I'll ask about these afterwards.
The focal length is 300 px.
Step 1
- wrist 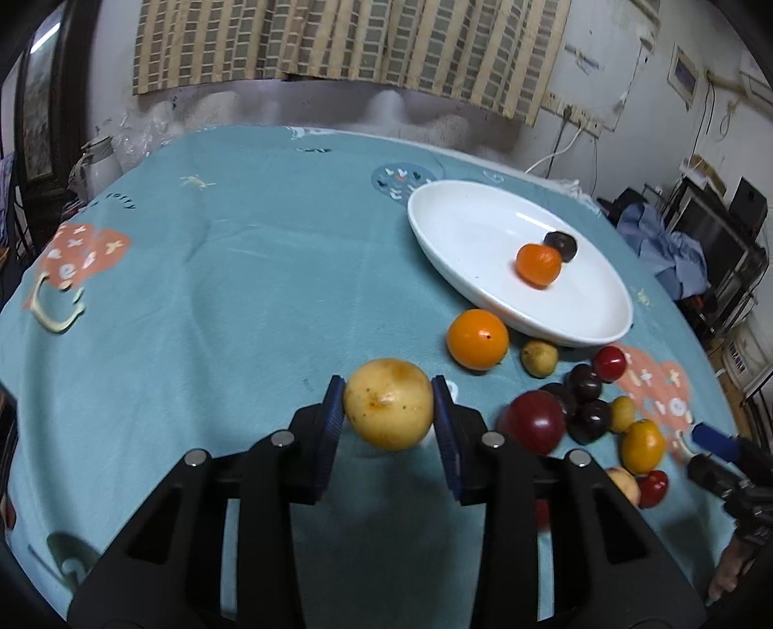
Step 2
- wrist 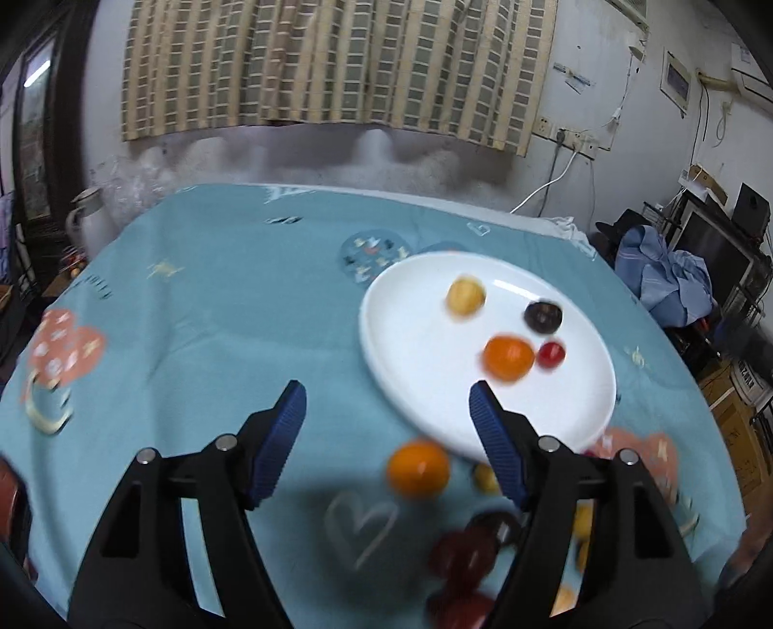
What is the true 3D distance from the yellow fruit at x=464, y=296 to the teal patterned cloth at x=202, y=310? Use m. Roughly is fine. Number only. 0.26
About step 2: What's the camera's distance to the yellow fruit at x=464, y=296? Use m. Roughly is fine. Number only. 0.29
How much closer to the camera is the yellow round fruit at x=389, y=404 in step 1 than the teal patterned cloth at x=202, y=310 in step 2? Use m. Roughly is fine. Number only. 0.15
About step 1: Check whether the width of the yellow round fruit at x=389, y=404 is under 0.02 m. No
